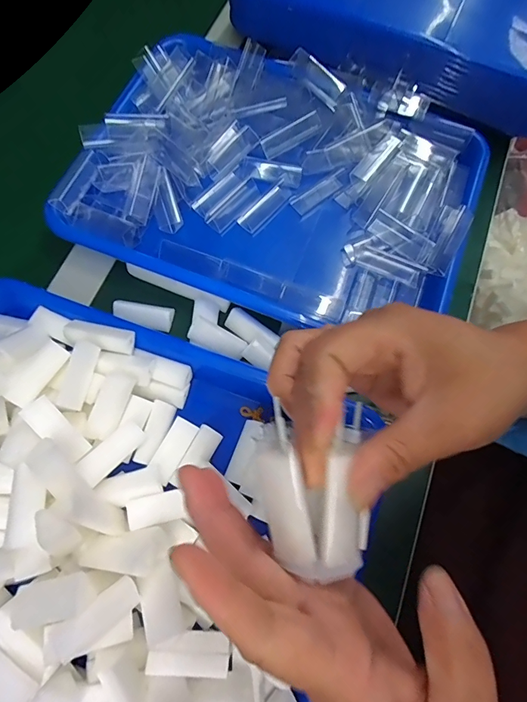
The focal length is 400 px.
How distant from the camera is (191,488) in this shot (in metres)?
0.17

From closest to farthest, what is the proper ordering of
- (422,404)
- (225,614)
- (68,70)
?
(225,614) → (422,404) → (68,70)

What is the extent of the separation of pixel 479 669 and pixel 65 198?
38.6 centimetres

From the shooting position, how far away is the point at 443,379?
0.541ft

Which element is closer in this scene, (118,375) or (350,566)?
(350,566)

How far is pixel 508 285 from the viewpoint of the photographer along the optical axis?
2.684ft

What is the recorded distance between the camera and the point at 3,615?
223 millimetres

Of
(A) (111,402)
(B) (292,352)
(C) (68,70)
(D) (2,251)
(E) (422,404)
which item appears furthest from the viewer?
(D) (2,251)

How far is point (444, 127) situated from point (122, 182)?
29.6 cm

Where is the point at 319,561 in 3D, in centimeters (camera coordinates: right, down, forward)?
(2.3, 8.7, 16.7)

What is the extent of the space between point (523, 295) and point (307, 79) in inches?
26.62

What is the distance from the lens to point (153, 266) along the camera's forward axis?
31.8 centimetres

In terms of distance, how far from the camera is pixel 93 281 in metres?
0.35

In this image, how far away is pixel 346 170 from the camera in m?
0.36

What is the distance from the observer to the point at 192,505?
0.17 meters

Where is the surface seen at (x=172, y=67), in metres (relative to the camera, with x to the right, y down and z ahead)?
(-0.085, -0.265, 0.377)

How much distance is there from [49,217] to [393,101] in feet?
1.05

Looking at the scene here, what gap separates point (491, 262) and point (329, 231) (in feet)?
1.99

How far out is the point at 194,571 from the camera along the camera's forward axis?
13.1 centimetres

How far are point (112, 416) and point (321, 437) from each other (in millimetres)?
171

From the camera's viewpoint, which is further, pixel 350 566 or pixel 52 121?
pixel 52 121

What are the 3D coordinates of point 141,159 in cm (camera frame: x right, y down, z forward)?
(-10.5, -16.5, 34.8)

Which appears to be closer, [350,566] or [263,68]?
[350,566]
